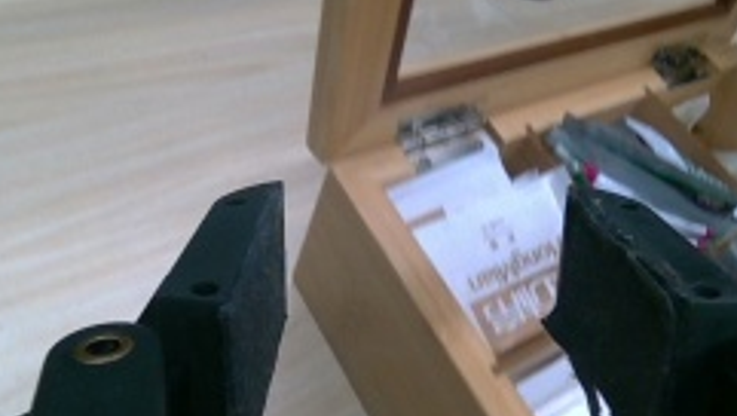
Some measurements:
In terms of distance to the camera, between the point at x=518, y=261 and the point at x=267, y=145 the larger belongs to the point at x=267, y=145.
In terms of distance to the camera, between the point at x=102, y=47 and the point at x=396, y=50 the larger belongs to the point at x=102, y=47.
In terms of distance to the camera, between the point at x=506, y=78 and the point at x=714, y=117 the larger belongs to the point at x=714, y=117.
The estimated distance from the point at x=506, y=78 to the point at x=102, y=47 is 8 inches.
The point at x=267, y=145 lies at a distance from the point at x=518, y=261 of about 5 inches.
